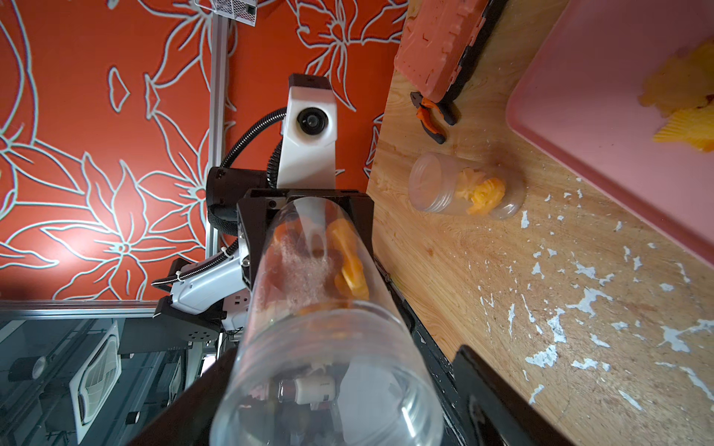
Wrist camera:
Depth of the spot at pixel (597, 384) from the viewer? Use a full sentence.
Answer: Relative to the camera, the spot at pixel (597, 384) sits at a depth of 0.221 m.
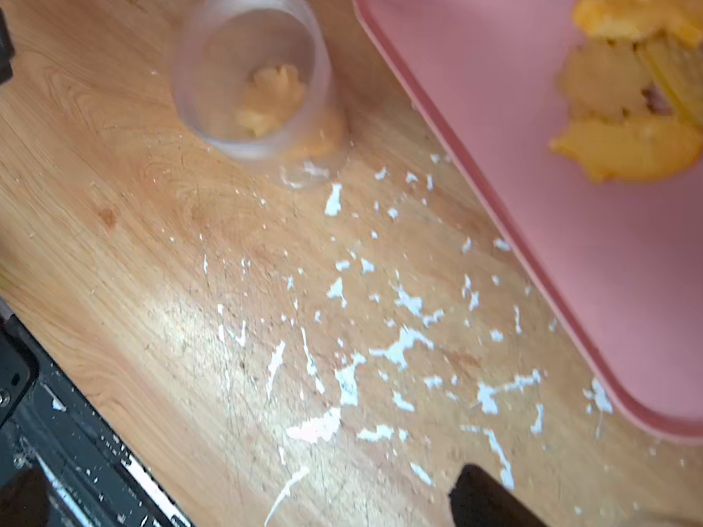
Depth of the spot at pixel (11, 517) from the viewer? Use a full sentence.
Answer: Relative to the camera, the spot at pixel (11, 517) sits at a depth of 0.069 m.
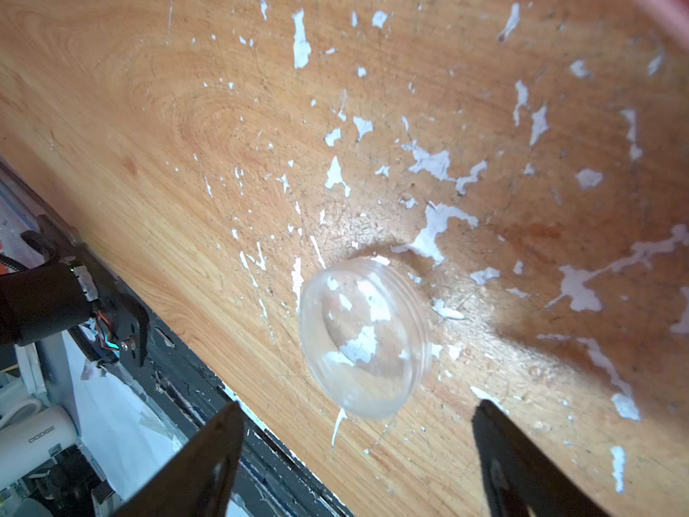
Depth of the spot at pixel (214, 252) from the viewer? Use a full sentence.
Answer: Relative to the camera, the spot at pixel (214, 252) sits at a depth of 0.199 m.
